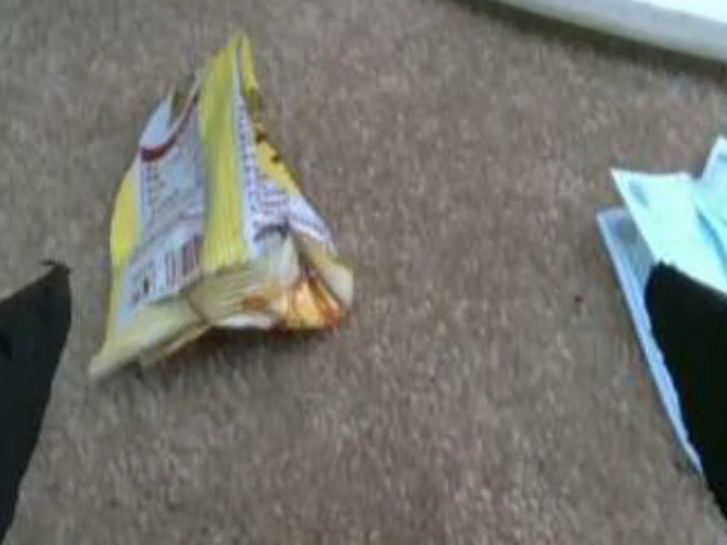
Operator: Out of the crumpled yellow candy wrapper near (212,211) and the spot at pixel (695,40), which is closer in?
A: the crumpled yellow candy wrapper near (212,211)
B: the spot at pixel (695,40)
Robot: A: the crumpled yellow candy wrapper near (212,211)
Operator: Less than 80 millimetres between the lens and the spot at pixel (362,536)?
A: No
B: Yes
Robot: A: No
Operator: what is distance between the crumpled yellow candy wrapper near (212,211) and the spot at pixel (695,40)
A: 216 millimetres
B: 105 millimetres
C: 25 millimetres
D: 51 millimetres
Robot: A: 216 millimetres
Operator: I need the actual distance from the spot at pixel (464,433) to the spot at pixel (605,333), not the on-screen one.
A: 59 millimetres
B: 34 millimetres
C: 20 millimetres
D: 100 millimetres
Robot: A: 59 millimetres
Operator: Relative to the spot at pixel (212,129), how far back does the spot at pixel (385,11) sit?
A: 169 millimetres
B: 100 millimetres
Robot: B: 100 millimetres
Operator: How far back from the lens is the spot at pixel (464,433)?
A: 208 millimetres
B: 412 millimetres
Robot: A: 208 millimetres
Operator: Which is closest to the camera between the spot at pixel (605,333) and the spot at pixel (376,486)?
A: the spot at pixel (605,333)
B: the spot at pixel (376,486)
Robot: B: the spot at pixel (376,486)
